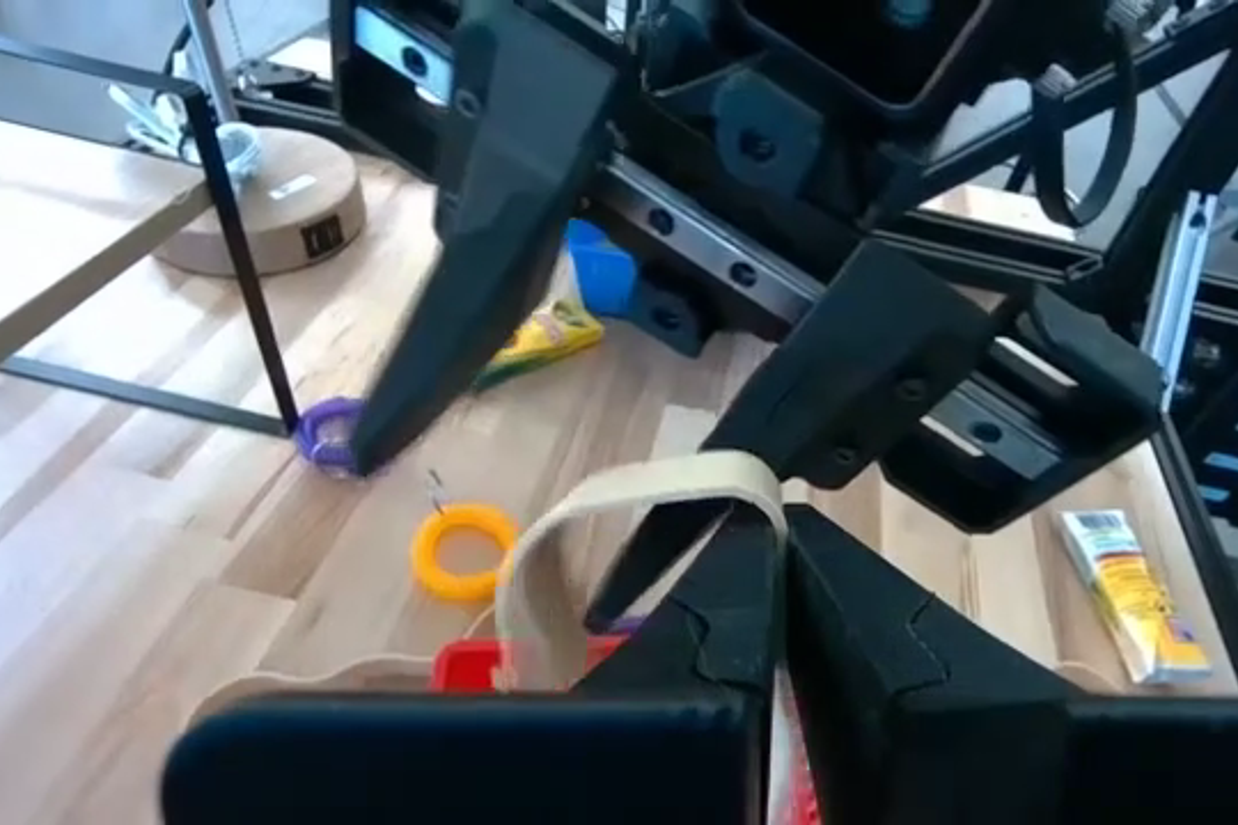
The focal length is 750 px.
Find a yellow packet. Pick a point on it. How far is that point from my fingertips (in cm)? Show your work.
Where the fingertips would meet: pixel (770, 548), depth ≈ 11.0 cm
Yellow packet: pixel (1163, 654), depth ≈ 34.8 cm
Ahead = object depth - fingertip depth = 34.8 - 11.0 = 23.8 cm
Right of the fingertips ≈ 20.8 cm
Down from the fingertips ≈ 9.3 cm
Total distance = sqrt(ahead^2 + right^2 + down^2) = sqrt(23.8^2 + 20.8^2 + 9.3^2) = 32.9 cm
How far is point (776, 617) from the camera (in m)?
0.07
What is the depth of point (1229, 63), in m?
0.46
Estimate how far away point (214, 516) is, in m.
0.35
